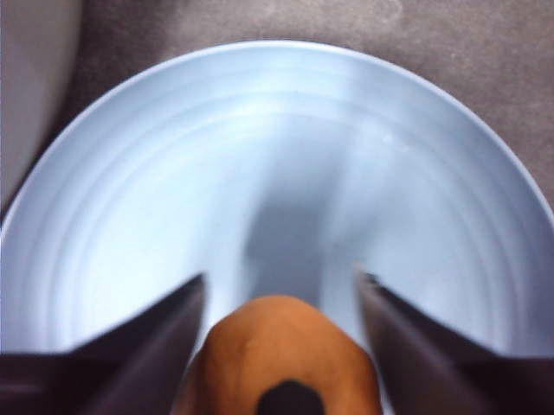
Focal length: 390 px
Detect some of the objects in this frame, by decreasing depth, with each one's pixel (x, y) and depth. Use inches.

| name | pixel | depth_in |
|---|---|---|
| light blue plate | [258, 167] | 6.0 |
| white rounded object | [40, 38] | 4.8 |

